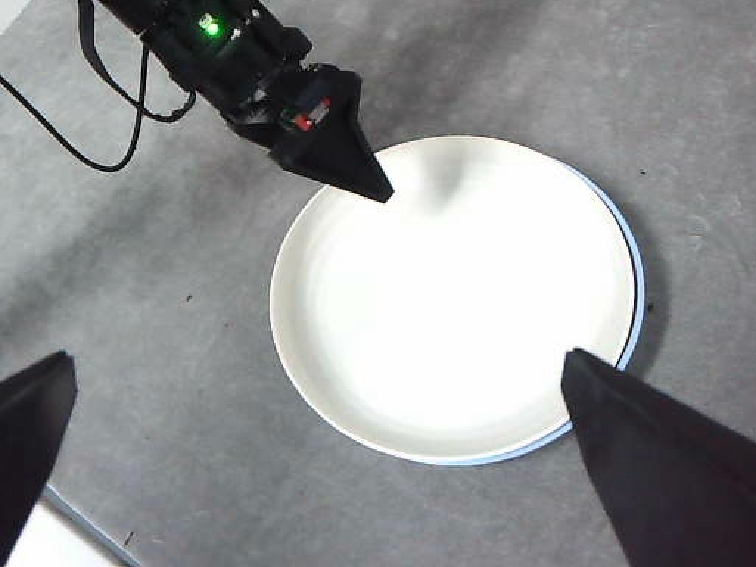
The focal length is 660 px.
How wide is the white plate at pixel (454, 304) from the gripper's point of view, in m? 0.213 metres
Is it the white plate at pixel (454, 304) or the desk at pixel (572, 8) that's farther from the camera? the desk
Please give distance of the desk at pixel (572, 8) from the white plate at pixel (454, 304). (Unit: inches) 9.7 inches
